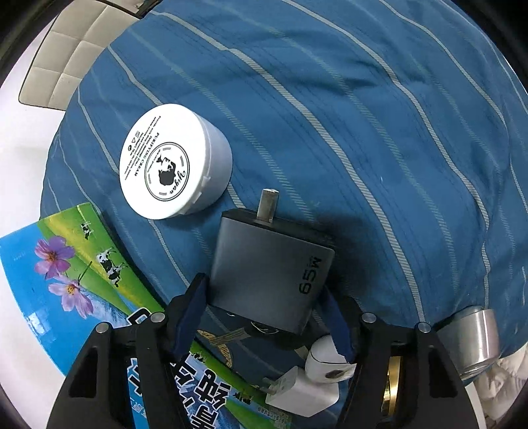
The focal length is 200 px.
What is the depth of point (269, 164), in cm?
12.9
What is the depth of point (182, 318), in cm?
7.0
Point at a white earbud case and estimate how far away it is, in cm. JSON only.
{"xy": [325, 359], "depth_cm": 11.5}
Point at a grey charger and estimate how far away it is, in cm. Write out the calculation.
Pixel: (270, 271)
Edge pixels: (217, 237), (325, 284)
Span in the image = √((325 - 217)² + (284 - 237)²) = 118 px
Real span ≈ 5.7 cm
Distance from the camera = focal length × real span / span in the image = 200 × 5.7 / 118 = 9.7 cm
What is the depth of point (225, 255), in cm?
9.8
